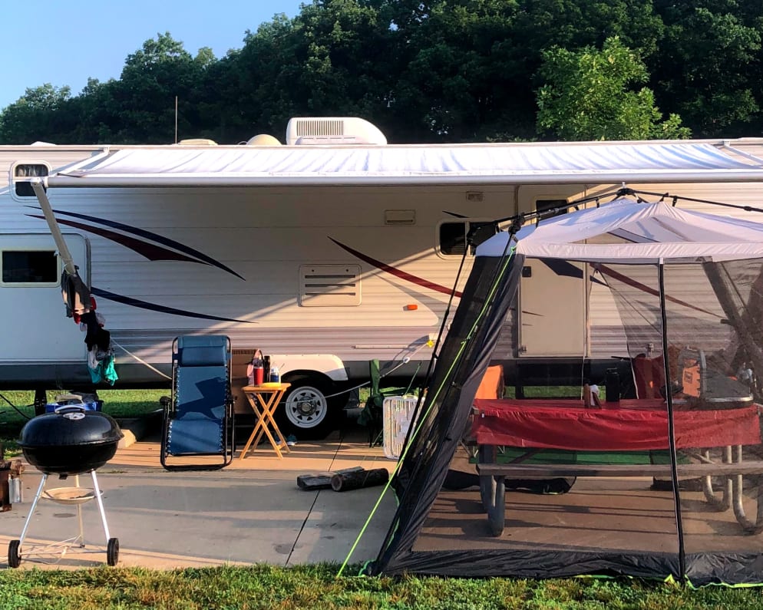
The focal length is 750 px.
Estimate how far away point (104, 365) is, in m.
7.086
